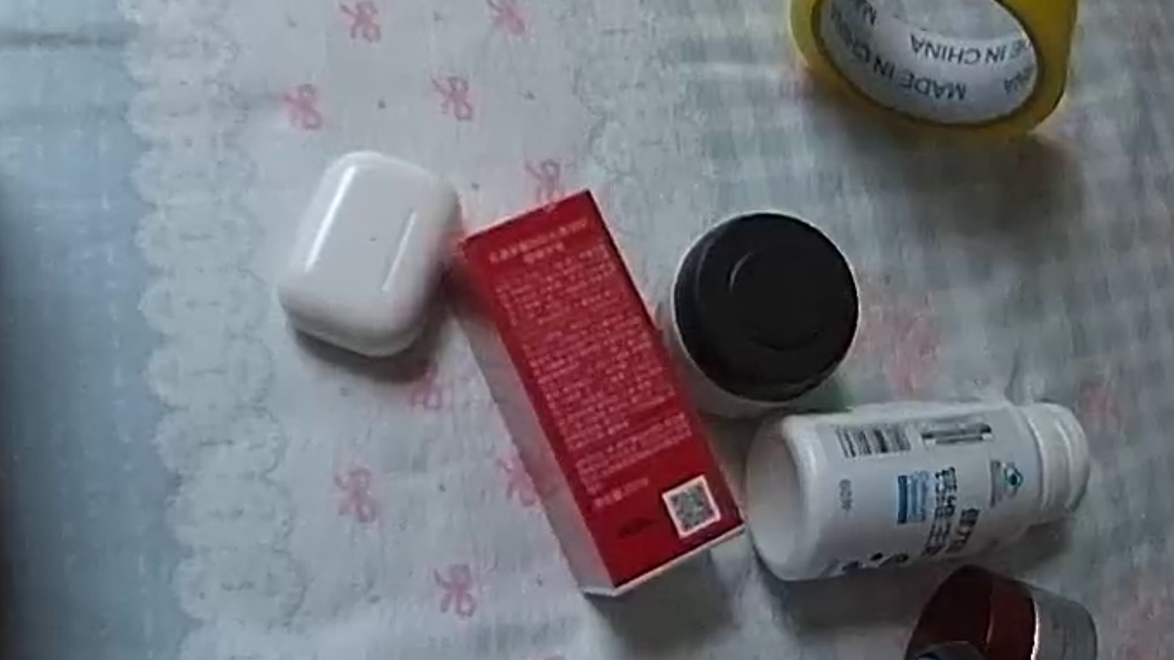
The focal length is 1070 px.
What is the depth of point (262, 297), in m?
0.308
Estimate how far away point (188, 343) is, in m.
0.302
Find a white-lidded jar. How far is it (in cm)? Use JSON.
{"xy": [892, 483], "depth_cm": 26.8}
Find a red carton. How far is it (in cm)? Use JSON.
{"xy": [566, 336], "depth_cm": 27.6}
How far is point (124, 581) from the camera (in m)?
0.284
